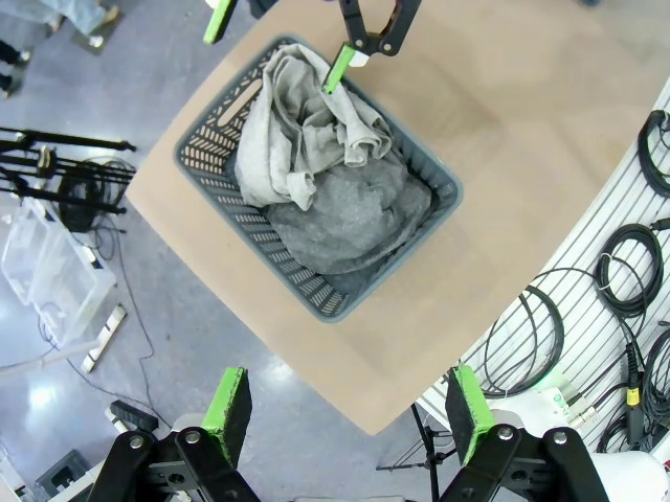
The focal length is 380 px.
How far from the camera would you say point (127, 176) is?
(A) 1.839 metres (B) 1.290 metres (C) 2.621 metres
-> B
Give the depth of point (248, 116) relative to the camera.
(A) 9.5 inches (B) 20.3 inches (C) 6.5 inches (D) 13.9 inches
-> B
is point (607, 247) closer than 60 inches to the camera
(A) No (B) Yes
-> B
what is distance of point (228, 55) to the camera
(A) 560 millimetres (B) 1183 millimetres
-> A
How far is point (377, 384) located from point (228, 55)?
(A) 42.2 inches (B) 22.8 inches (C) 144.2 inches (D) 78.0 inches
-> B
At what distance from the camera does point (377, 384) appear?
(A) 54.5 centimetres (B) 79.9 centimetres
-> A
